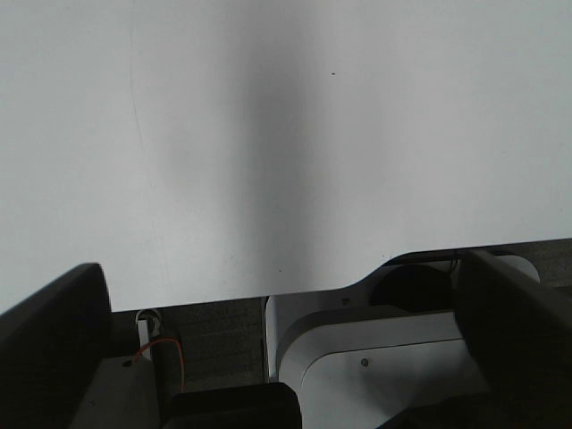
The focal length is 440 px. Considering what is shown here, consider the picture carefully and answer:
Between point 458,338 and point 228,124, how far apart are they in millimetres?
442

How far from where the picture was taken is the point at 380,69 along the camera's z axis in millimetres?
296

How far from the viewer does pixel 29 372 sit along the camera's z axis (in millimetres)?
85

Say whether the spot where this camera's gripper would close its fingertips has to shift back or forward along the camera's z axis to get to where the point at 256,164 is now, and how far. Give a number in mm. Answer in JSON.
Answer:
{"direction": "forward", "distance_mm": 174}

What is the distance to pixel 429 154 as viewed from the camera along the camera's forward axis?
30.9 cm

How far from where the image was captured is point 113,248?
0.951 ft

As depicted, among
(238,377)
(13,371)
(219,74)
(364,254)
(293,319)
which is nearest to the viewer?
(13,371)

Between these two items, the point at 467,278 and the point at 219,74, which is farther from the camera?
the point at 219,74

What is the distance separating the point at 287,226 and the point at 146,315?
91.5 centimetres

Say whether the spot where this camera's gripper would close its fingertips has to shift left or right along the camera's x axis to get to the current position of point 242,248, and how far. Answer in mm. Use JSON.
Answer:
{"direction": "left", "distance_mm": 28}

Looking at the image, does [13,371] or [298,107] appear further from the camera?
[298,107]

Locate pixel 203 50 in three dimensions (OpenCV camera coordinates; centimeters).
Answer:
(-5.1, -9.2, 28.1)

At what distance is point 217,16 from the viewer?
0.279 m

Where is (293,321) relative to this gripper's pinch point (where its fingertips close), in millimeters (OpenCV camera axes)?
(13, 146, 500)

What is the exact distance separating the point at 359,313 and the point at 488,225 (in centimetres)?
31.5

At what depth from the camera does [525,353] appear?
0.094 metres

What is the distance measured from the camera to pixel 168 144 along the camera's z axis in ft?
0.939

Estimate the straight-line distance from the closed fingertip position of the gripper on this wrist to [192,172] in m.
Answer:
0.186

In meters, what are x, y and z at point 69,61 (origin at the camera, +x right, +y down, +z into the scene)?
(-0.132, -0.082, 0.272)

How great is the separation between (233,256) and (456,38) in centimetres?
21.0

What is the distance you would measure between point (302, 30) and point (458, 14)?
4.15 inches

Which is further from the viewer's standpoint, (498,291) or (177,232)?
(177,232)

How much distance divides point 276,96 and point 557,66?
19.8 centimetres

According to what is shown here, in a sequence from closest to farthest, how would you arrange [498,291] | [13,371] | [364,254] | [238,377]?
1. [13,371]
2. [498,291]
3. [364,254]
4. [238,377]

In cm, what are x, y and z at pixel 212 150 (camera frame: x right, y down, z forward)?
(-4.7, -2.9, 29.0)

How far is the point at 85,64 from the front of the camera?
0.898 ft

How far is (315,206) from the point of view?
30.4 centimetres
